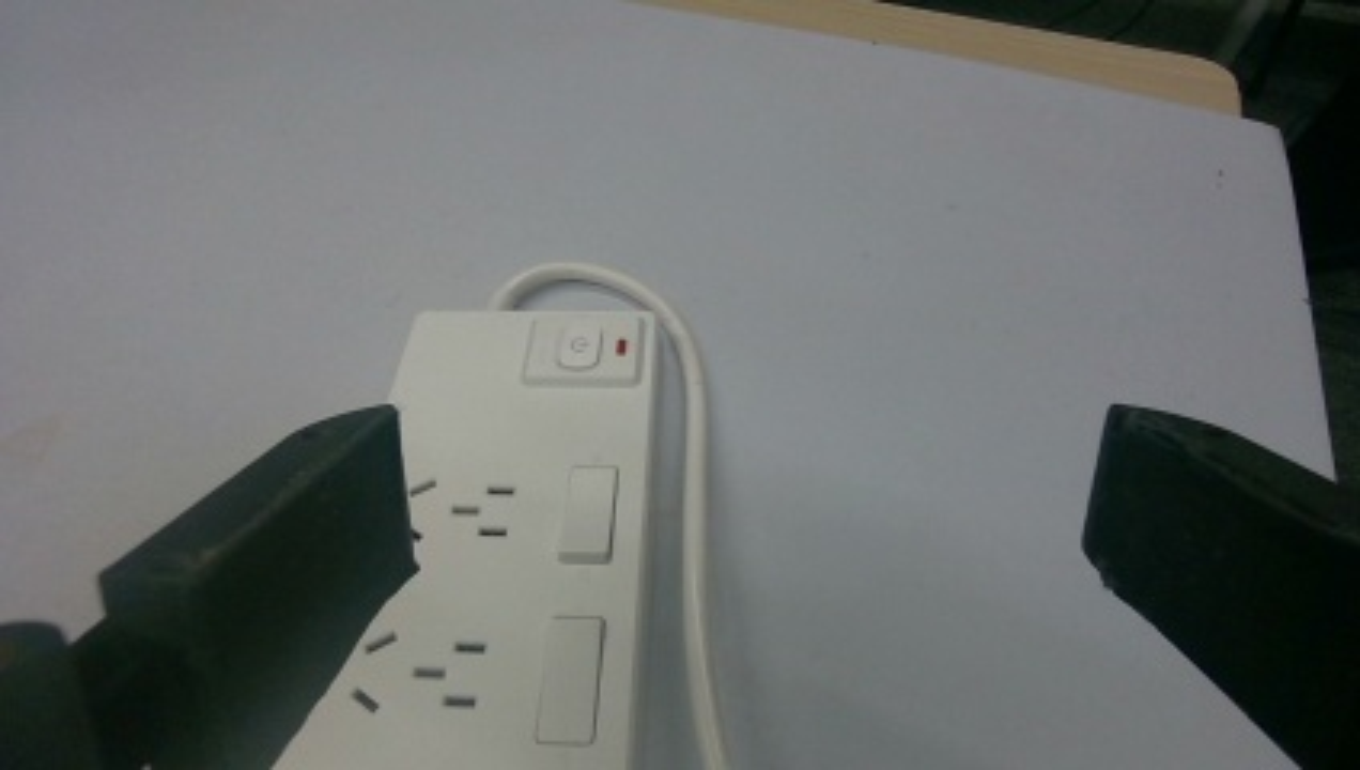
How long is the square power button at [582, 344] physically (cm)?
3.7 centimetres.
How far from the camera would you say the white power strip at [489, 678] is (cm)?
17.2 centimetres.
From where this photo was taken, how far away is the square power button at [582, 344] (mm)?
229 millimetres.
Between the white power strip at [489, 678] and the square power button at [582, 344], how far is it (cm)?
10.4 centimetres.
